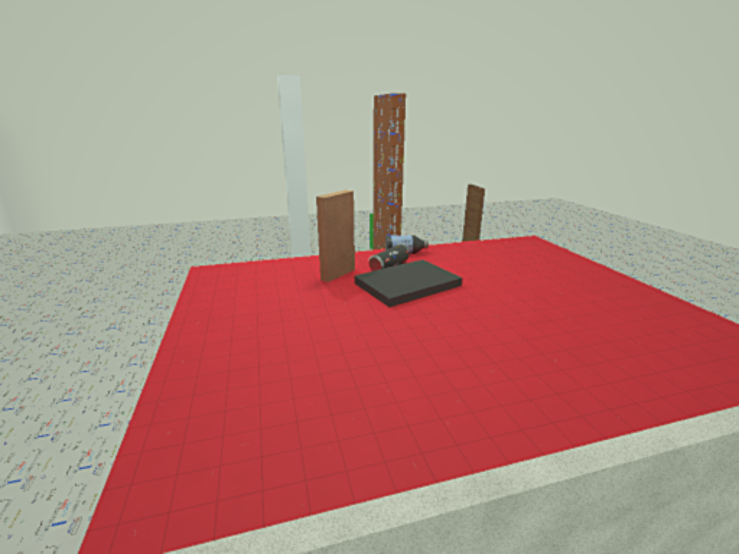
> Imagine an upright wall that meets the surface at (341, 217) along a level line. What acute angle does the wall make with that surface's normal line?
90°.
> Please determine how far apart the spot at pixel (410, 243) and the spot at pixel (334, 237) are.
11.5 inches.
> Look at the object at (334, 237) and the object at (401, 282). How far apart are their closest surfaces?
2.4 inches.
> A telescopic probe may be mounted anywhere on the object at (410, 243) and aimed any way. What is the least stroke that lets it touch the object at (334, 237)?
5.6 inches.
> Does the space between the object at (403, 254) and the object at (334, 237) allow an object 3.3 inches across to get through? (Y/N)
N.
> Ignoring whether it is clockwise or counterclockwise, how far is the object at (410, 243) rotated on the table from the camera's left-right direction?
6°.
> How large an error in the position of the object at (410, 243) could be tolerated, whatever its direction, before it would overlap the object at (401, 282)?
3.6 inches.
